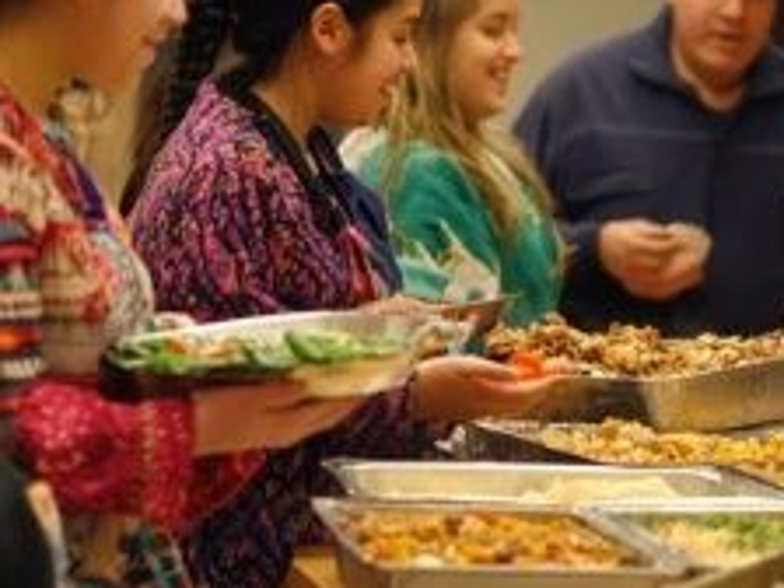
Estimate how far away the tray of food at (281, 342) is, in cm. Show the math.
Edge pixels: (103, 356), (454, 338)
Physical size ≈ 36.2 cm
Size in pixels = √((454 - 103)² + (356 - 338)²) = 351 px
Focal length ≈ 2810 px
Distance = focal length · physical size / size in pixels = 2810 · 36.2 / 351 = 289.8 cm
